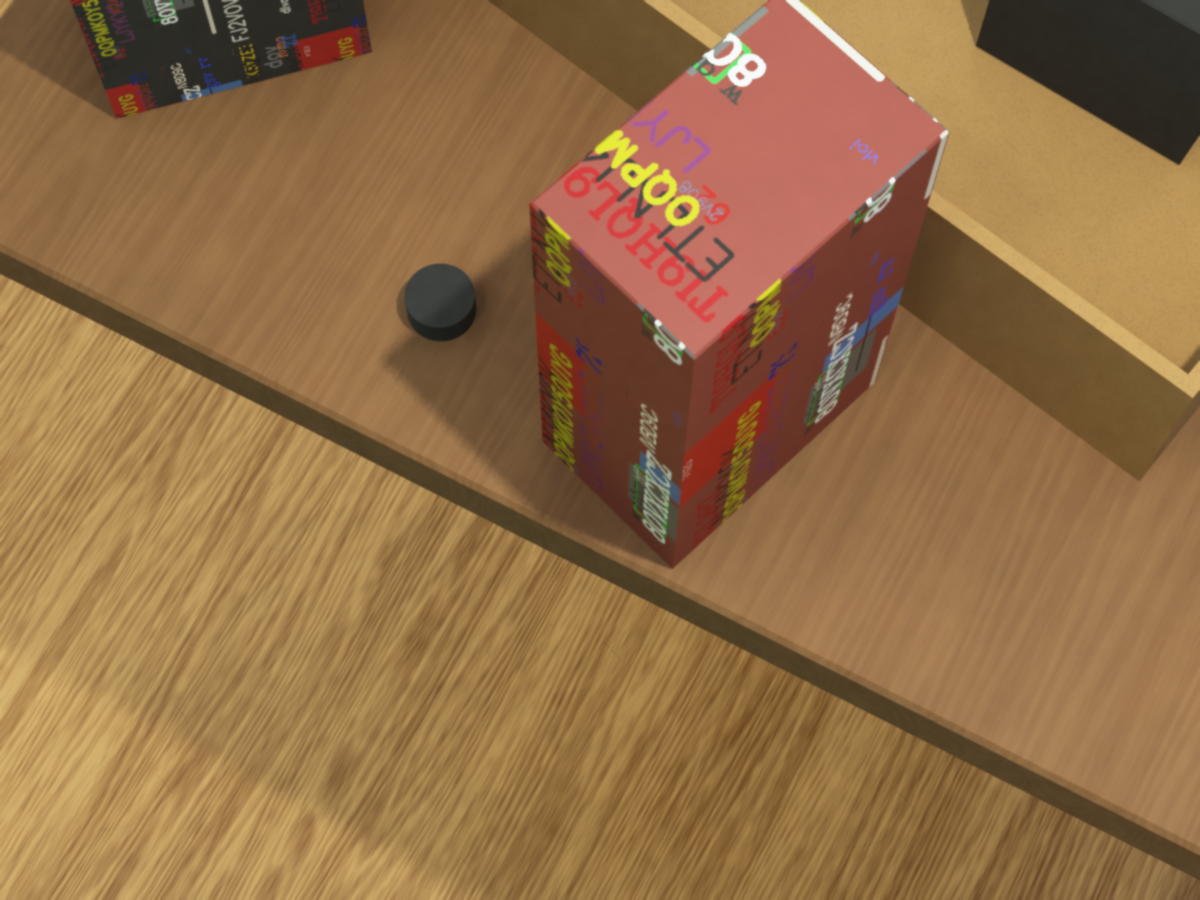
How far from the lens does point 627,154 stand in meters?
0.627

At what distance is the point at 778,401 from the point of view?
2.333 feet

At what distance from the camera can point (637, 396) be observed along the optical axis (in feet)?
2.192

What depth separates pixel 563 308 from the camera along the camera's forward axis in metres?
0.664

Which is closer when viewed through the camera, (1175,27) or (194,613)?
(1175,27)

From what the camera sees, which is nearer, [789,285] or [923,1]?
[789,285]

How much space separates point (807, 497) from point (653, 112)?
0.634 ft

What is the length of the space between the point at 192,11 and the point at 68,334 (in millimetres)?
884

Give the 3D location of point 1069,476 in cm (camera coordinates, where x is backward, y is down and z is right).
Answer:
(-78.5, 0.9, 15.9)

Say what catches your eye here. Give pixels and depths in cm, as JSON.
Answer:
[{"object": "cap", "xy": [440, 302], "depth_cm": 79.4}]

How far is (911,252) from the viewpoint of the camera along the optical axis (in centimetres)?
69.9

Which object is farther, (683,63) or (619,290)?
(683,63)

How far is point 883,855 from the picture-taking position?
1.505 metres

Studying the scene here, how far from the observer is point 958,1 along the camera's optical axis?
2.782 ft

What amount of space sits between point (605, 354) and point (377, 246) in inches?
6.96

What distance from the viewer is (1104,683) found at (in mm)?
760

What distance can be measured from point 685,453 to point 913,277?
151 mm

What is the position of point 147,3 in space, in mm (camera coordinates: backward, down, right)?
(-773, -149, -151)
